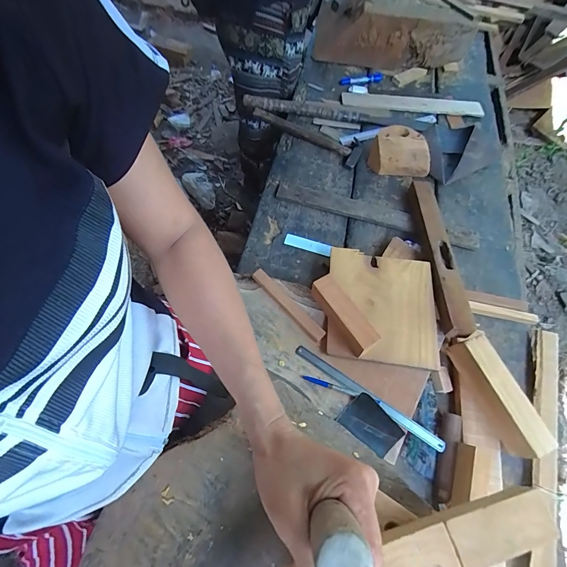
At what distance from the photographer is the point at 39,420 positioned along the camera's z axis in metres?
0.192

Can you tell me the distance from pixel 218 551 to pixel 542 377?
25.66 inches

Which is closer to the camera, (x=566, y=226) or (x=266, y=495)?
(x=266, y=495)

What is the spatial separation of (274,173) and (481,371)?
0.649 m

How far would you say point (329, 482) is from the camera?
219mm

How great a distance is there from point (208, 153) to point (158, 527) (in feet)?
5.306

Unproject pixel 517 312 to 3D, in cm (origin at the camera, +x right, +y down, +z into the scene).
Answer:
(48.3, 6.0, 69.5)

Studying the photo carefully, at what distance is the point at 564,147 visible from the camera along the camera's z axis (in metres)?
1.689

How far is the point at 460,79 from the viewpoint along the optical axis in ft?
3.503

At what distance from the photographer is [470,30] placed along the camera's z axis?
3.091ft

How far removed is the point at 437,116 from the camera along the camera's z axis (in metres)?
1.001

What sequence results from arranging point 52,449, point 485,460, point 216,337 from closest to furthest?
point 52,449, point 216,337, point 485,460

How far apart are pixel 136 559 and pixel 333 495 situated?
10.75 inches

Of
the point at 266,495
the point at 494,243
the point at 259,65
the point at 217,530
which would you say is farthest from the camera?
the point at 259,65

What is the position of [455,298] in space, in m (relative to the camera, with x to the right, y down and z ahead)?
(0.330, 0.029, 0.648)

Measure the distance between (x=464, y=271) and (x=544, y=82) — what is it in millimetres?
1456

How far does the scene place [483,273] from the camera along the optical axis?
784mm

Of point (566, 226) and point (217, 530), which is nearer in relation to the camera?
point (217, 530)

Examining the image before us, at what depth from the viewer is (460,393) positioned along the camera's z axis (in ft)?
2.091

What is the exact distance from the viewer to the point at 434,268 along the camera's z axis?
70.2 centimetres

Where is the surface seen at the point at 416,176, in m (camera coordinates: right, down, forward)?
(0.352, -0.282, 0.888)

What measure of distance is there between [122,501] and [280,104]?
970 mm

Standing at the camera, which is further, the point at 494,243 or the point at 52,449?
the point at 494,243
